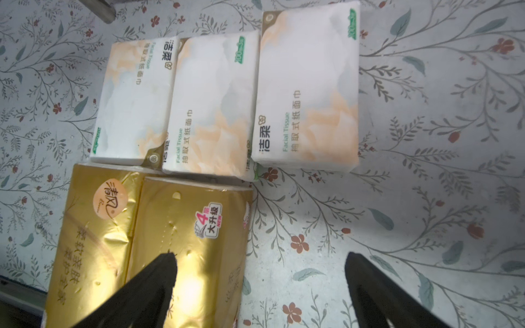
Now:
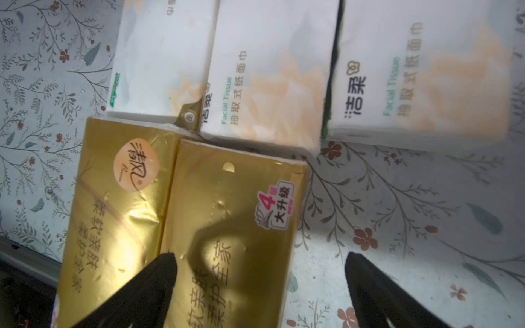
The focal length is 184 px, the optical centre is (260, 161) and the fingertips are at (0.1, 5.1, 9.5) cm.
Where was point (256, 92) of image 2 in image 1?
[199, 138]
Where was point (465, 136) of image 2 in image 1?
[333, 162]
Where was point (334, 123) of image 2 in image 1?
[254, 157]
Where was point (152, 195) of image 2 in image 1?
[122, 221]
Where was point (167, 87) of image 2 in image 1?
[136, 137]
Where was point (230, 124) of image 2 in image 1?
[182, 163]
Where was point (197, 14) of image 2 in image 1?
[158, 83]
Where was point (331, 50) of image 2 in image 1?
[251, 107]
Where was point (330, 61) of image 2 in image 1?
[251, 114]
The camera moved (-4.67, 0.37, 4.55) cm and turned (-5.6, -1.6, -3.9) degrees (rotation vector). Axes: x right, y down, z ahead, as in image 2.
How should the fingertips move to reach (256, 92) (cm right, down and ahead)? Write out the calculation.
In image 1: (199, 138)
Lens distortion: small
With the camera's turn undone = (199, 138) rotated by (5.6, 1.6, 3.9) degrees = (206, 116)
Parallax in x = 206 - 256 = -50 px
Pixels from centre = 206 - 260 = -54 px
Depth = (focal length × move right - pixels from centre × move ahead) / parallax = (184 × (-4.67) - (-54) × 4.55) / (-50) = (-859.28 - (-245.7)) / (-50) = -613.58 / (-50) = 12.3 cm
Right of the camera ≈ -0.3 cm
Down from the camera ≈ -4.3 cm
From the fingertips = (right, down, depth) - fingertips = (-0.3, -4.3, 12.3) - (0.1, 5.1, 9.5) = (-0.4, -9.4, 2.8) cm
Between the fingers? no
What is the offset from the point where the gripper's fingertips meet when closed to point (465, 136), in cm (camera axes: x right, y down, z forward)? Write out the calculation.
In image 1: (333, 162)
Lens distortion: small
With the camera's turn undone = (333, 162) rotated by (5.6, 1.6, 3.9) degrees = (340, 149)
Parallax in x = 340 - 465 = -125 px
Pixels from centre = 340 - 260 = 80 px
Depth = (focal length × move right - pixels from centre × move ahead) / parallax = (184 × (-4.67) - 80 × 4.55) / (-125) = (-859.28 - 364) / (-125) = -1223.28 / (-125) = 9.8 cm
Right of the camera ≈ 11.0 cm
Down from the camera ≈ -1.2 cm
From the fingertips = (right, down, depth) - fingertips = (11.0, -1.2, 9.8) - (0.1, 5.1, 9.5) = (10.9, -6.3, 0.3) cm
Between the fingers? no
